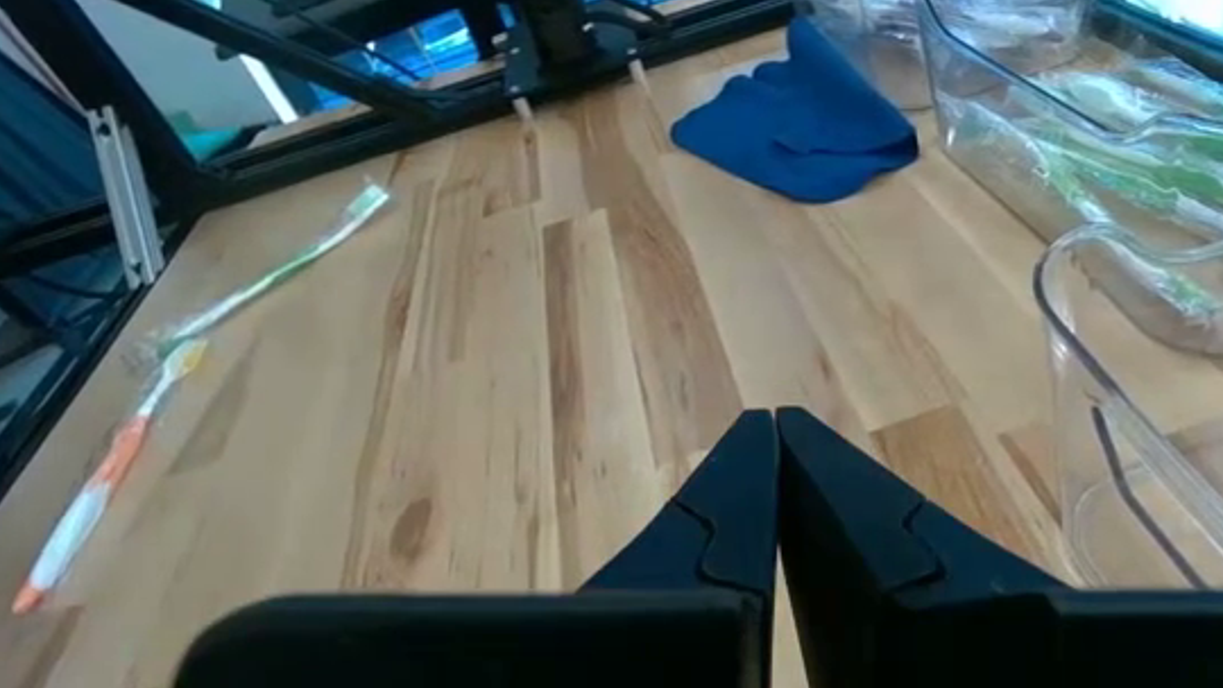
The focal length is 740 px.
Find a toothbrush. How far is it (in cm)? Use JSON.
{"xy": [89, 508], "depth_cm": 37.4}
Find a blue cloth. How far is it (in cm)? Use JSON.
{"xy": [798, 127], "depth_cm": 50.2}
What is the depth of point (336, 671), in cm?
3.5
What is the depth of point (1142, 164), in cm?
36.3
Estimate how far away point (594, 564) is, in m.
0.28
